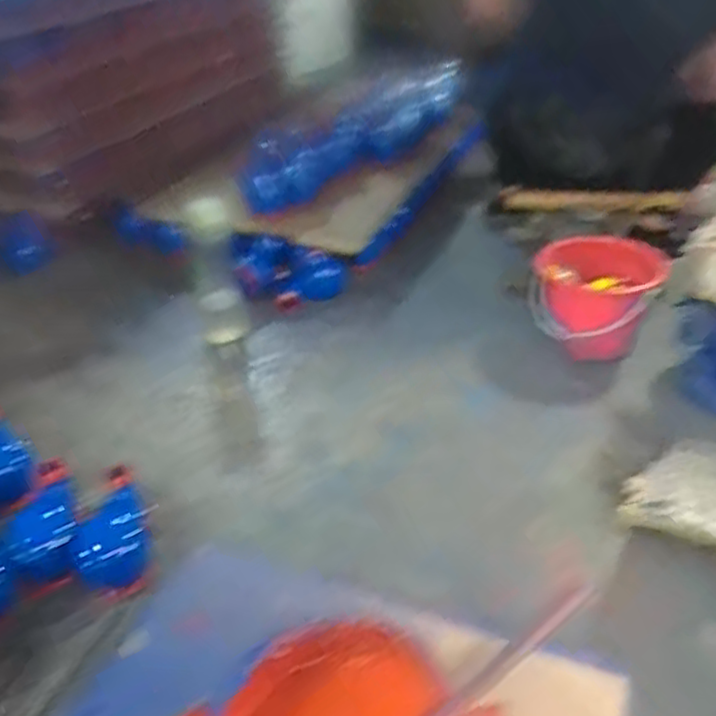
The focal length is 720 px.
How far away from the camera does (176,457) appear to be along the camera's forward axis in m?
1.101

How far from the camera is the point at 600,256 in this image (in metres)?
1.293

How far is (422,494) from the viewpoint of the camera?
104.8 centimetres

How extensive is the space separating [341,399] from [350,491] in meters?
0.179

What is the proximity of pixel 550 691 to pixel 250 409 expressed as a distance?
2.384ft

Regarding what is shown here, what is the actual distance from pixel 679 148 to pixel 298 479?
100.4 centimetres

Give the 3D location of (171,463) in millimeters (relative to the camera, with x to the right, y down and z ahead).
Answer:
(-283, 160, 1092)

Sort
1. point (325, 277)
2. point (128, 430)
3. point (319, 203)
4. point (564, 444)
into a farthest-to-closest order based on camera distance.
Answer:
point (319, 203) > point (325, 277) > point (128, 430) > point (564, 444)

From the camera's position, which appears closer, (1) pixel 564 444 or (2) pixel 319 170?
(1) pixel 564 444

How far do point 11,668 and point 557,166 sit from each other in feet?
4.082

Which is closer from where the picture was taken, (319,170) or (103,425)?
(103,425)

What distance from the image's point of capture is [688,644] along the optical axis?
0.829 meters

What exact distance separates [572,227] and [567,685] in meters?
1.064

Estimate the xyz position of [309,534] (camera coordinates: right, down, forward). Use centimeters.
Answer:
(-6.9, 25.1, 102.3)

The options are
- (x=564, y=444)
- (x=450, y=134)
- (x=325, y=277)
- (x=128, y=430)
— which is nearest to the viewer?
(x=564, y=444)

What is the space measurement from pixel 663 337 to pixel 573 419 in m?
0.374

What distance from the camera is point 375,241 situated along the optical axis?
1670mm

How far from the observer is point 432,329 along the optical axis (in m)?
1.389

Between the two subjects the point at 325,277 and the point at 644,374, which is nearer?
the point at 644,374

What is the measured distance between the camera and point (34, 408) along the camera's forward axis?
4.554ft

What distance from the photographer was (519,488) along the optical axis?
1005 millimetres

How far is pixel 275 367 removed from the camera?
1.300 m

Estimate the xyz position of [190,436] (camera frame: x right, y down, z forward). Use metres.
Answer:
(-0.263, 0.123, 1.131)
